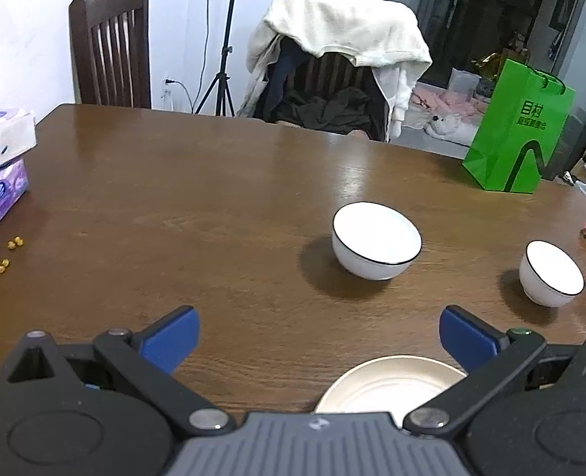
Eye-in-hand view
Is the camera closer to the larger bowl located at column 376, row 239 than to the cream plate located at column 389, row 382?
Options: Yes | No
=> No
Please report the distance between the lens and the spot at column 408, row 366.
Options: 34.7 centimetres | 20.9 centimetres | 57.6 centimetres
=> 34.7 centimetres
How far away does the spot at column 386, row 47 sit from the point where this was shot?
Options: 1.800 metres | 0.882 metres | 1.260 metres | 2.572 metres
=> 1.260 metres
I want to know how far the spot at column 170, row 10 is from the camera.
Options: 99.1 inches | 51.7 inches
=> 51.7 inches
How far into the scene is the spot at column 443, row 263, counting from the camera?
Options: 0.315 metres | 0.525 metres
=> 0.525 metres
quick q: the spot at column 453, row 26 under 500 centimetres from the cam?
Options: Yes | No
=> Yes
